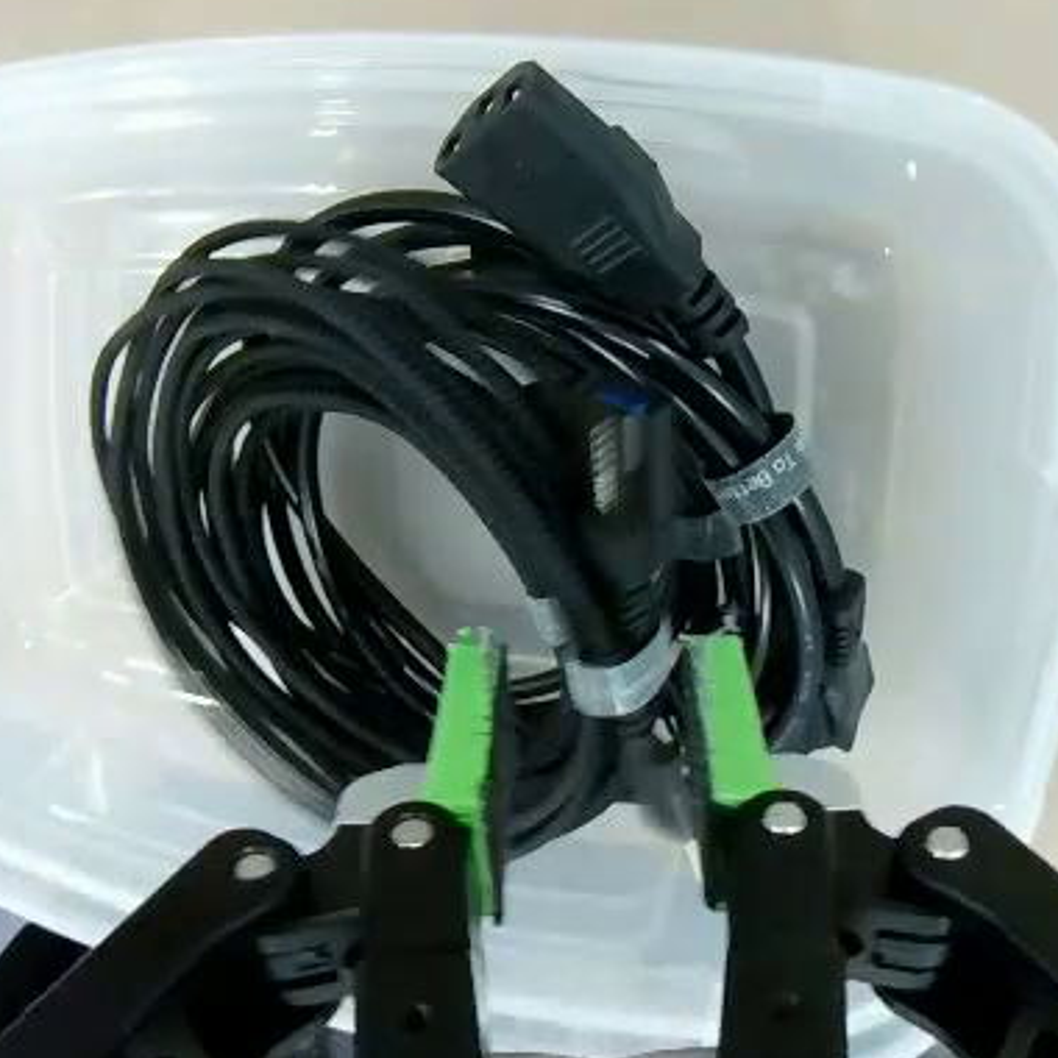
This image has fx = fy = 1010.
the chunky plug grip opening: 0.023 metres
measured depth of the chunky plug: 0.153 metres
